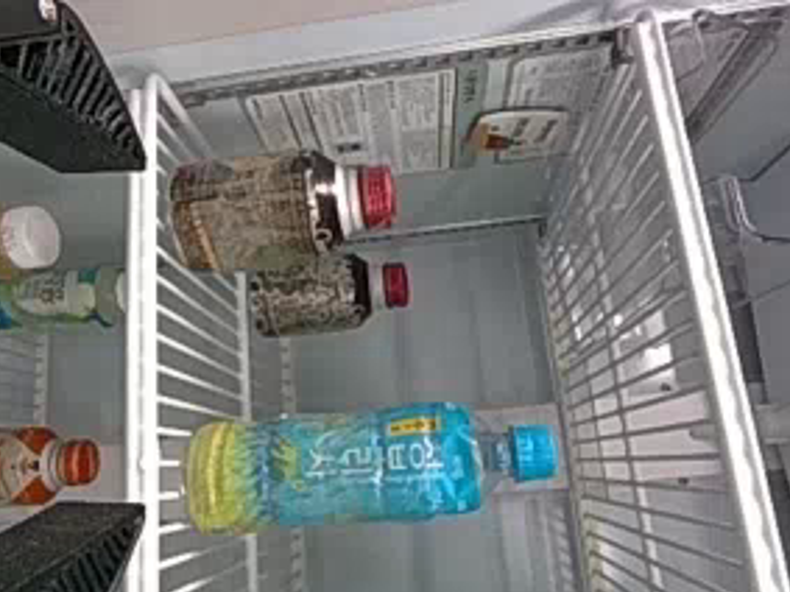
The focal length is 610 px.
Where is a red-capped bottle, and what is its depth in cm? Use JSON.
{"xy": [314, 300], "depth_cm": 48.5}
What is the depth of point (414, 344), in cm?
64.6
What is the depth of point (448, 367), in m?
0.64
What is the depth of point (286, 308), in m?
0.49
